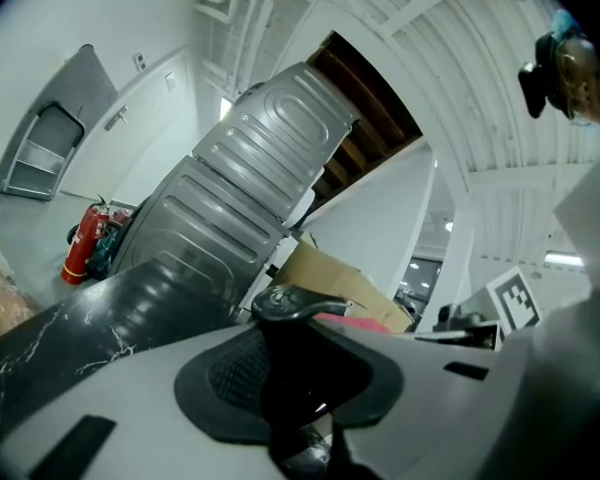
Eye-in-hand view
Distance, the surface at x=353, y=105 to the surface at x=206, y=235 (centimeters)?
It comes to 180.8 centimeters.

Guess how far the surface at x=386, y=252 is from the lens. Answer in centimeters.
119.3 centimeters, roughly.

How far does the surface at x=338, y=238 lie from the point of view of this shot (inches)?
Looks like 69.9 inches.

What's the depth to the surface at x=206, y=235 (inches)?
I'd estimate 21.6 inches.

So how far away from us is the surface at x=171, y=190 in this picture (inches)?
About 18.9 inches.

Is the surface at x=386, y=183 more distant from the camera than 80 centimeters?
Yes.

